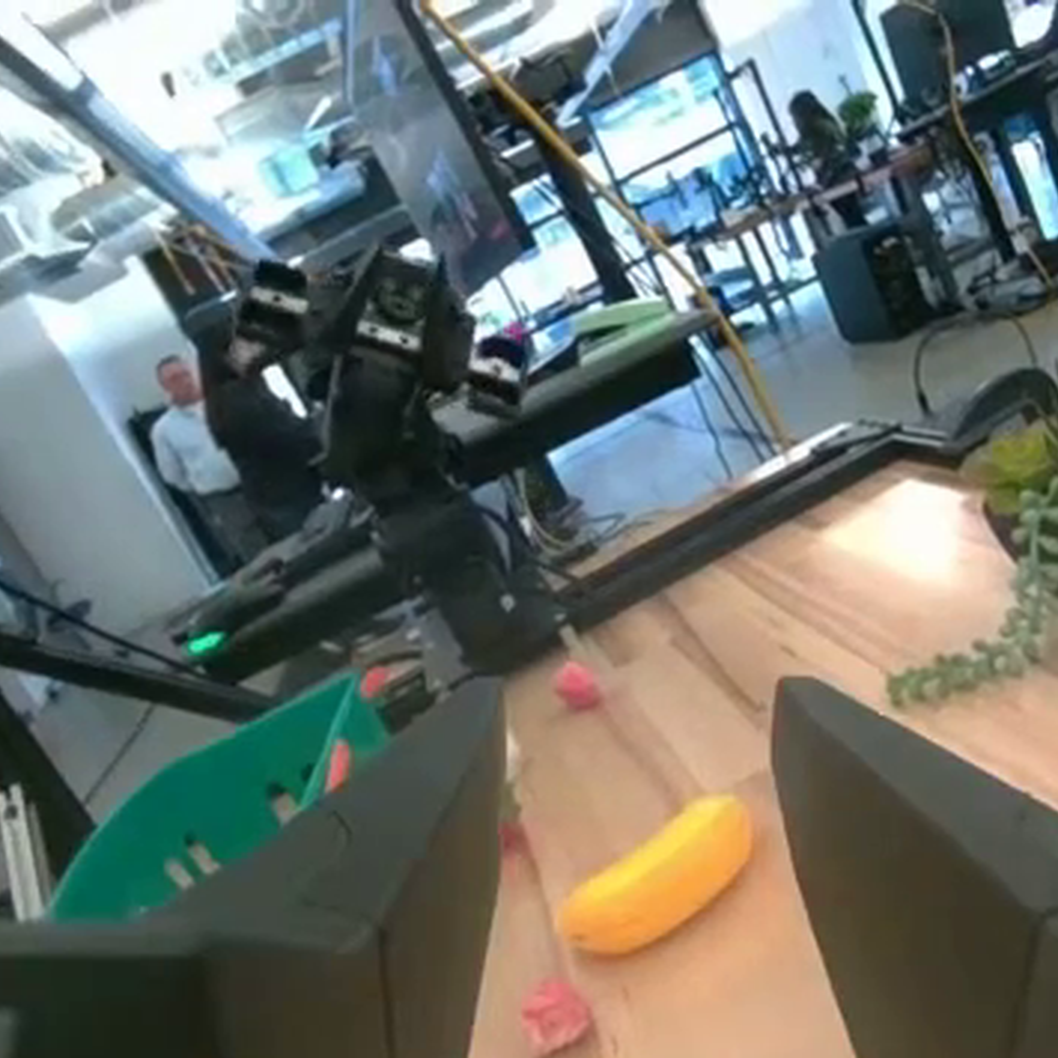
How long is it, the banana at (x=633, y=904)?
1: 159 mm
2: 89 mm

2: 89 mm

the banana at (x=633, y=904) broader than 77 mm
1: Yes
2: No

2: No

